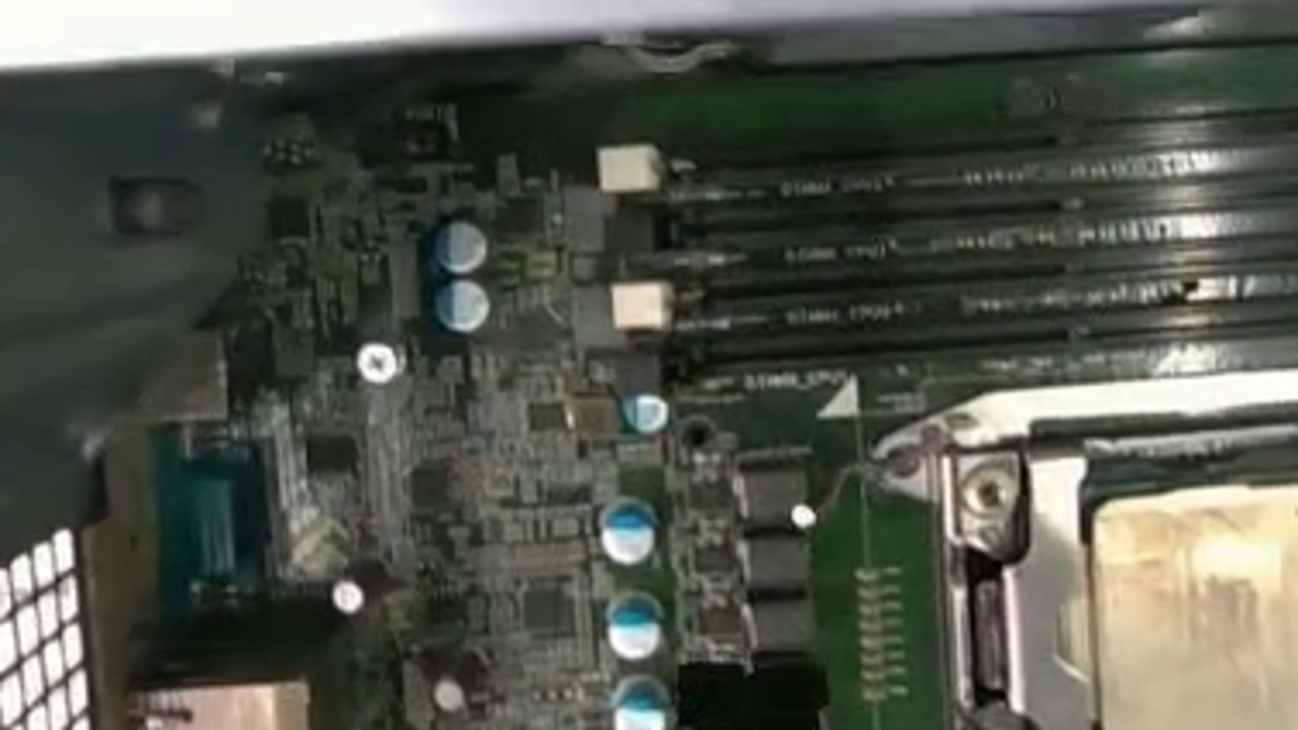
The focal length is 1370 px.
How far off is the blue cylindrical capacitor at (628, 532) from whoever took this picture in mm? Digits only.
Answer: 209
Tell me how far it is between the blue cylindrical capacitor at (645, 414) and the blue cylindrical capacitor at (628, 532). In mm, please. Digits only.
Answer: 18
